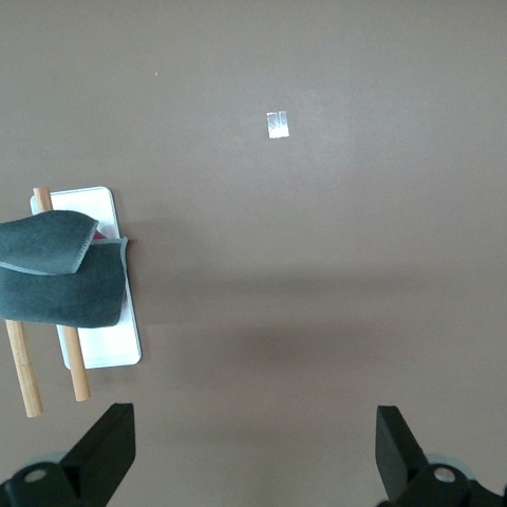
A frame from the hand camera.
EE-frame delta to the cloth at pixel x=42, y=280:
left 9.5 in; up 0.6 in; forward 10.3 in
